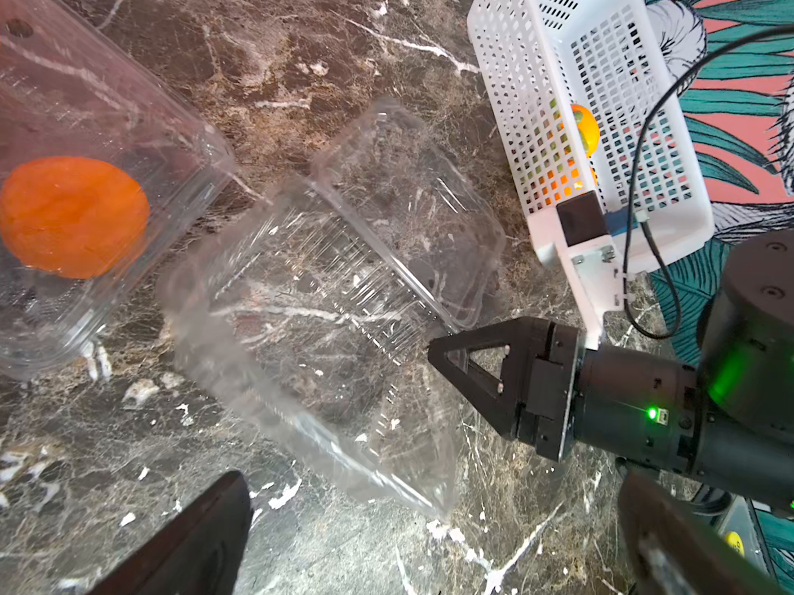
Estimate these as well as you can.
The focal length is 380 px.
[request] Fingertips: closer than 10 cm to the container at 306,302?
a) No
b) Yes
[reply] a
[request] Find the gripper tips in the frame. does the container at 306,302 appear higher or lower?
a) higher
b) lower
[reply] a
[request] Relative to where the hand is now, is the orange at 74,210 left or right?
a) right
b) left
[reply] b
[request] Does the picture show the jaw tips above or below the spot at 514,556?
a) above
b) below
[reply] a
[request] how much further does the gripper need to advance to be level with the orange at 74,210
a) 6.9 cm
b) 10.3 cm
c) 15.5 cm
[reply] b
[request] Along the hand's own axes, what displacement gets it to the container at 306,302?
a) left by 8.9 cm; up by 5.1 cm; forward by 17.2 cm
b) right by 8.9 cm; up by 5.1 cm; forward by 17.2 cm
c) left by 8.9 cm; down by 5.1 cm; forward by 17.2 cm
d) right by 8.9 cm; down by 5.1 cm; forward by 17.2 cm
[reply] c
